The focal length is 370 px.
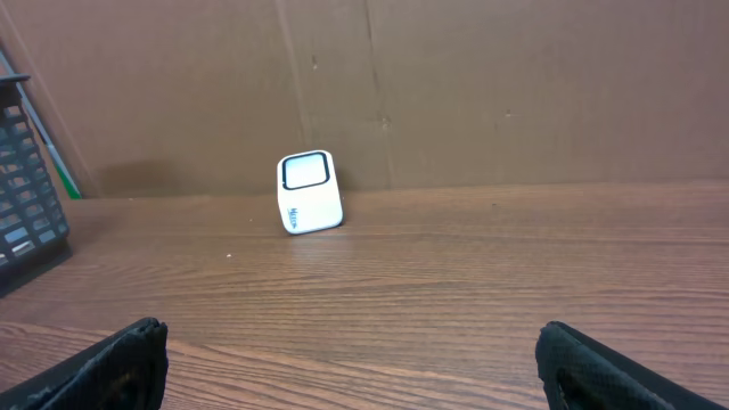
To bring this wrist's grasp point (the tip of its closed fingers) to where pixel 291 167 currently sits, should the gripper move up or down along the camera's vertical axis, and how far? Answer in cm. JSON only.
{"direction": "up", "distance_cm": 9.1}

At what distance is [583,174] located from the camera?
0.554 meters

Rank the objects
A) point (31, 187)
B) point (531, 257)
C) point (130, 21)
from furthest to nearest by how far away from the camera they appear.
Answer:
point (130, 21) > point (31, 187) > point (531, 257)

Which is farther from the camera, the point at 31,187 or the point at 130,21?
the point at 130,21

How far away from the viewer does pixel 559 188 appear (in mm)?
557

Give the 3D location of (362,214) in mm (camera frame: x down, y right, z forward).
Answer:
(18, 2, 582)

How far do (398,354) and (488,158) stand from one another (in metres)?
0.373

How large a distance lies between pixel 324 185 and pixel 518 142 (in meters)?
0.303

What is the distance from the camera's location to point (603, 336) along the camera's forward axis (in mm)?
305

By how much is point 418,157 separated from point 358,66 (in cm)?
17.6

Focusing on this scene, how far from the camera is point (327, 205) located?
21.25 inches

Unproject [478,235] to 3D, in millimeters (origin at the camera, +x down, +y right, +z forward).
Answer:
(41, 151, 474)

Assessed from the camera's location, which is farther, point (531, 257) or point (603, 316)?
point (531, 257)

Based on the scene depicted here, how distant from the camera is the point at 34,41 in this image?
753 millimetres

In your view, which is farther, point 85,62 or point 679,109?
point 85,62

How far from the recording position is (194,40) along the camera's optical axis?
64.6 cm

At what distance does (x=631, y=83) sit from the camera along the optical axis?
486 millimetres

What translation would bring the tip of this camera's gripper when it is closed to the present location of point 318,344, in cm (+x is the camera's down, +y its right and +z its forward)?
(9.9, -4.0, 25.4)

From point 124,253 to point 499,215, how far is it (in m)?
0.580

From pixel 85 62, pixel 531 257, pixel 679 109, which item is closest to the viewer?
pixel 531 257

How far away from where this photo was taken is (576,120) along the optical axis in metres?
0.524

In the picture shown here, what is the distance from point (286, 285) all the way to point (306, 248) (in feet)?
0.258

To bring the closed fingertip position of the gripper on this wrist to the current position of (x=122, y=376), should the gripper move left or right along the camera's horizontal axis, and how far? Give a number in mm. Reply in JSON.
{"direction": "left", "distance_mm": 50}

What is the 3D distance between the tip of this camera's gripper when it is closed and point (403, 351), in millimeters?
251

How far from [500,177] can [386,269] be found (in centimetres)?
27.5

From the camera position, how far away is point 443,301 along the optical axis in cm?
37.4

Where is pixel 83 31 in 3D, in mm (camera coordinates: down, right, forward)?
(-333, -537, 708)
